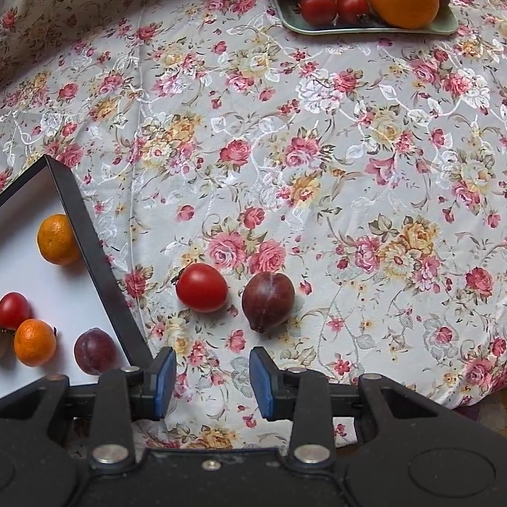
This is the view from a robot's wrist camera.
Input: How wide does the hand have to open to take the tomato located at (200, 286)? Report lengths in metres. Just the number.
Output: 0.036
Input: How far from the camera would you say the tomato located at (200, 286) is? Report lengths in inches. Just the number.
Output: 9.0
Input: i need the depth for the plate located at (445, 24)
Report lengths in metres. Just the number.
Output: 0.205
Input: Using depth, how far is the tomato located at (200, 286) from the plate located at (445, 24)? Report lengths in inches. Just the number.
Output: 13.3
